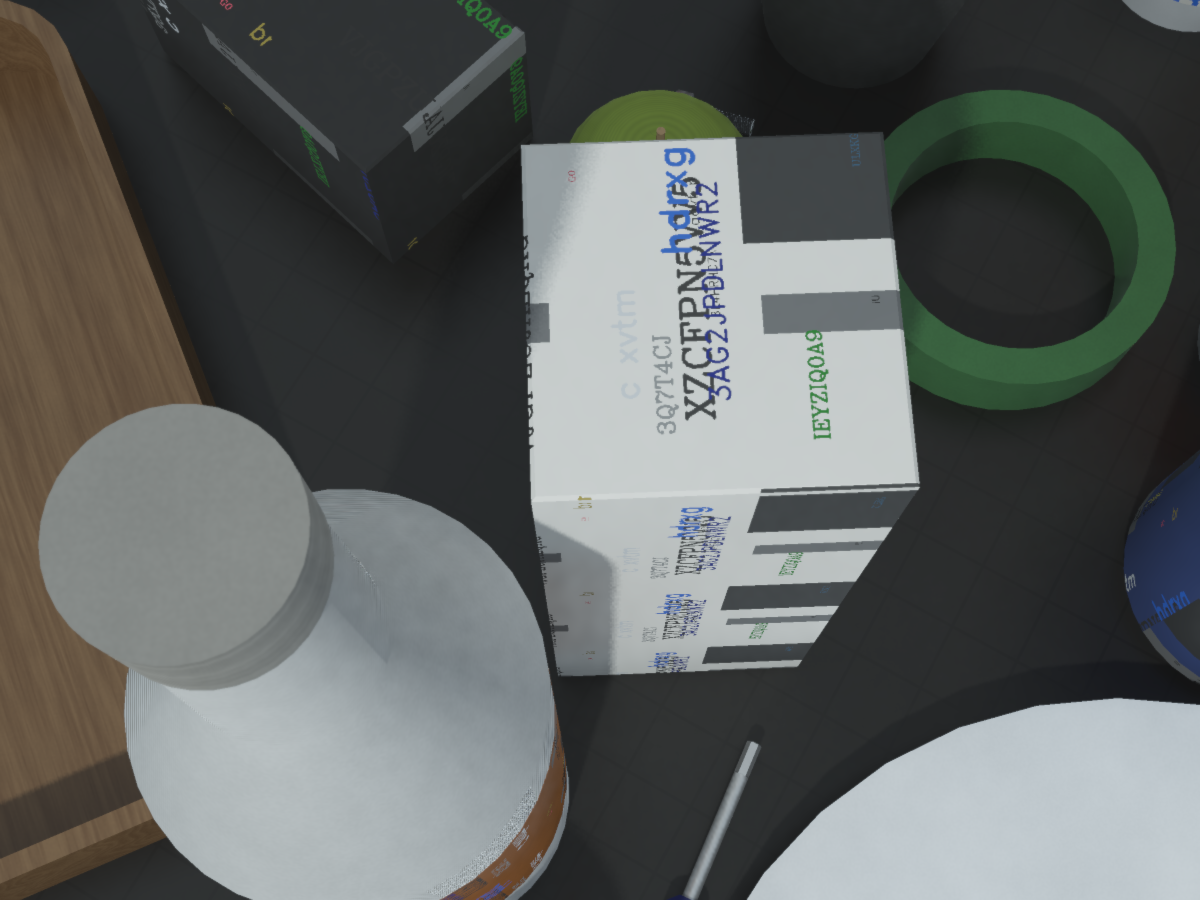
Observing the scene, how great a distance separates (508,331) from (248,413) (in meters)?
0.085

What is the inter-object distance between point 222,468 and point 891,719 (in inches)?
12.88

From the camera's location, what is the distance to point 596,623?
0.401 meters

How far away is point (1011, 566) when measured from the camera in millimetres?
485

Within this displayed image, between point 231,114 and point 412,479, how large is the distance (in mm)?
141

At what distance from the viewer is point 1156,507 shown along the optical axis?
1.506 feet

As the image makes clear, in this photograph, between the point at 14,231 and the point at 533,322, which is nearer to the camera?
the point at 533,322

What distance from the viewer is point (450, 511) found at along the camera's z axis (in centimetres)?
49.1

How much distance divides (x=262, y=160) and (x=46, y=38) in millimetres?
75

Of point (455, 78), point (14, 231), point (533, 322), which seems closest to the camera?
point (533, 322)

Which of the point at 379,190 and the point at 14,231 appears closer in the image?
the point at 379,190

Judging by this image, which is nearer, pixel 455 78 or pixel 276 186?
pixel 455 78

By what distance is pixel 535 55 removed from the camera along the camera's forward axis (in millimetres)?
538

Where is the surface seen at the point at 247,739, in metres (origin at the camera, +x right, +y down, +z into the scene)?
(-0.050, 0.041, 0.230)

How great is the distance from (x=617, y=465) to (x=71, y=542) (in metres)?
0.131

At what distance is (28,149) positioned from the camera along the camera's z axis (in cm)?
52.4

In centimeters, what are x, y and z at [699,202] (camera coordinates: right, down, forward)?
(1.9, -4.7, 30.9)

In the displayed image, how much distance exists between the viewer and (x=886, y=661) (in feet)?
1.565

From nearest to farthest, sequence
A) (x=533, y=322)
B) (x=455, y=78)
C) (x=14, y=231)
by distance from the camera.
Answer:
(x=533, y=322)
(x=455, y=78)
(x=14, y=231)

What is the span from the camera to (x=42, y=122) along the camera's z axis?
0.527 metres

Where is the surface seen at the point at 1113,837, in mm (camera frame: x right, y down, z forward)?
(144, 109, 452)

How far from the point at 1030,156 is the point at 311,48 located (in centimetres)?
23.0

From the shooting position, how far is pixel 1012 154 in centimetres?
52.2
